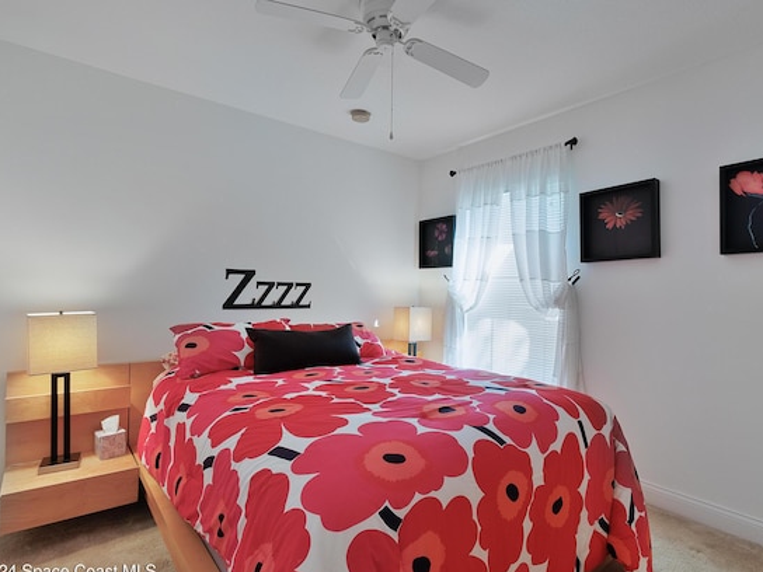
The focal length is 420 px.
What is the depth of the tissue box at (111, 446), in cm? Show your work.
Endpoints: (94, 444), (126, 444)
Actual size ≈ 18.5 cm
Size in pixels = 126 - 94 = 32 px
Depth = focal length · actual size / size in pixels = 420 · 18.5 / 32 = 242.8 cm
